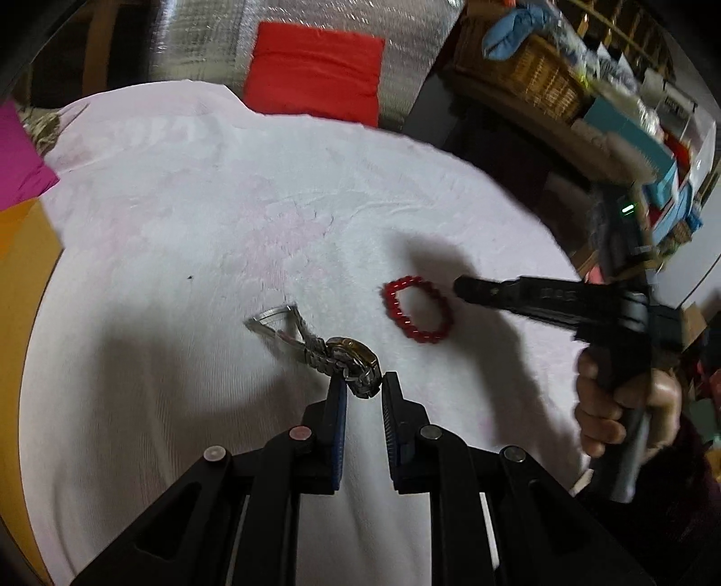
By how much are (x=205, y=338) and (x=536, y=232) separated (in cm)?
58.6

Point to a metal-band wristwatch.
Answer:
(347, 356)

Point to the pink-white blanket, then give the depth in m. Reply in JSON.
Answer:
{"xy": [203, 235], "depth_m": 0.201}

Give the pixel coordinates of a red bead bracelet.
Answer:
(417, 311)

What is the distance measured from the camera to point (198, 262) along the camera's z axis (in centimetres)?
18.5

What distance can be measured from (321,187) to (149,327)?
227mm

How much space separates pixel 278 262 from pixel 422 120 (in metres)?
1.03

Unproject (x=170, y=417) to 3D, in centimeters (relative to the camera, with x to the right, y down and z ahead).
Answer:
(-10.4, 5.9, 11.8)

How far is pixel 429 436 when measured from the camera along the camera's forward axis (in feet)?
0.24

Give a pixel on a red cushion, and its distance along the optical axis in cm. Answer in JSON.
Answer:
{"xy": [316, 72], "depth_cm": 54.5}

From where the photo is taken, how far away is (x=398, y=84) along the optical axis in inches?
29.03

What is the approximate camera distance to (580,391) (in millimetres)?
140

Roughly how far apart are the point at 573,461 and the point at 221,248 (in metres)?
0.37

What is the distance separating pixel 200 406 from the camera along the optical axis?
0.423 feet

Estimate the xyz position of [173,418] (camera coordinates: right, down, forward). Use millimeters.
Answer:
(-102, 60, 118)

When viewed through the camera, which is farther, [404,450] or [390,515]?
[390,515]

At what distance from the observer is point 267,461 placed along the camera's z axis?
2.42 inches

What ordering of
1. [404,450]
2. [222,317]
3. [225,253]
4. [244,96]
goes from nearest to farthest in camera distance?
[404,450] < [222,317] < [225,253] < [244,96]

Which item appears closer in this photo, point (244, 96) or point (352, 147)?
point (352, 147)

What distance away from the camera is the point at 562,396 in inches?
8.59

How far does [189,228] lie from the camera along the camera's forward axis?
20.0 cm
